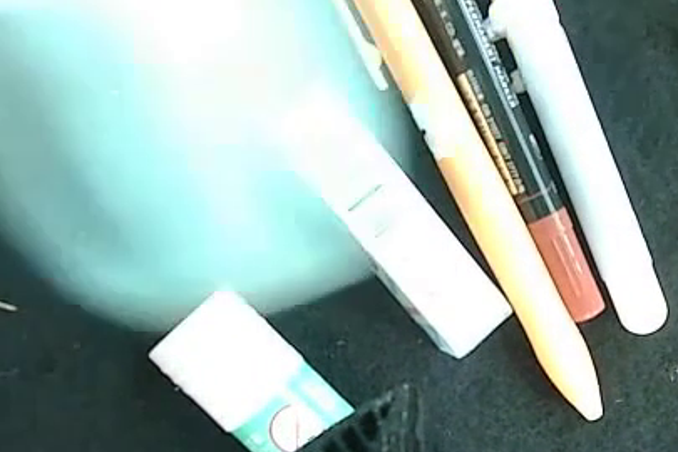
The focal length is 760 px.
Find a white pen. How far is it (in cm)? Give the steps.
Position in the image: (524, 15)
Edge pixels: (541, 122), (591, 103)
Apparent size = √((591 - 541)² + (122 - 103)²) = 53 px
True size ≈ 1.2 cm
Distance from the camera = focal length × true size / apparent size = 760 × 1.2 / 53 = 17.2 cm
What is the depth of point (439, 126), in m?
0.17
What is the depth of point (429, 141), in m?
0.17
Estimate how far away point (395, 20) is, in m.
0.17
